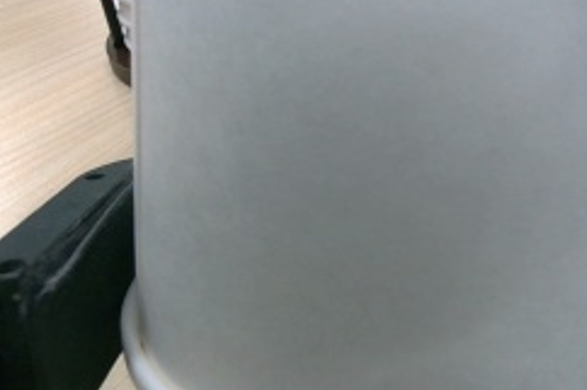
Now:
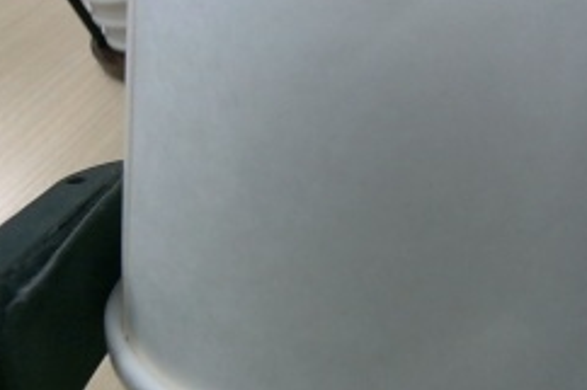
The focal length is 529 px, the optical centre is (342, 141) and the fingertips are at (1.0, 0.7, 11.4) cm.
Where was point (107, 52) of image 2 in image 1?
[121, 52]
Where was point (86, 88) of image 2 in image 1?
[88, 82]
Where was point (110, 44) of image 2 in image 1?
[126, 46]
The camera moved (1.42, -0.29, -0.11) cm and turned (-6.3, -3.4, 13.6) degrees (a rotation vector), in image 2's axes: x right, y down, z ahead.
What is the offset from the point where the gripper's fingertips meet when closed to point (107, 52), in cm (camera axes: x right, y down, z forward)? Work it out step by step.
In image 1: (121, 52)
Lens distortion: small
With the camera's turn undone = (121, 52) rotated by (6.3, 3.4, -13.6) degrees = (132, 45)
Shift in x = 132 - 107 = 25 px
Pixels from centre = 132 - 342 = -210 px
Depth = (focal length × move right - pixels from centre × move ahead) / shift = (529 × 1.42 - (-210) × (-0.11)) / 25 = (751.18 - 23.1) / 25 = 728.08 / 25 = 29.1 cm
Right of the camera = (x - centre x) × depth / focal length = (107 - 342) × 29.1 / 529 = -12.9 cm
Down from the camera = (y - centre y) × depth / focal length = (52 - 141) × 29.1 / 529 = -4.9 cm
From the fingertips = (right, down, depth) - fingertips = (-12.9, -4.9, 29.1) - (1.0, 0.7, 11.4) = (-13.9, -5.6, 17.7) cm
If I closed now, would that point be between the fingertips? no
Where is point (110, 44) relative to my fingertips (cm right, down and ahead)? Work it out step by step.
In image 1: (126, 46)
Lens distortion: small
With the camera's turn undone = (126, 46) rotated by (6.3, 3.4, -13.6) degrees = (135, 38)
Shift in x = 135 - 110 = 25 px
Pixels from centre = 135 - 342 = -207 px
Depth = (focal length × move right - pixels from centre × move ahead) / shift = (529 × 1.42 - (-207) × (-0.11)) / 25 = (751.18 - 22.77) / 25 = 728.41 / 25 = 29.1 cm
Right of the camera ≈ -12.9 cm
Down from the camera ≈ -5.4 cm
From the fingertips = (right, down, depth) - fingertips = (-12.9, -5.4, 29.1) - (1.0, 0.7, 11.4) = (-13.9, -6.1, 17.7) cm
If I closed now, would that point be between the fingertips? no
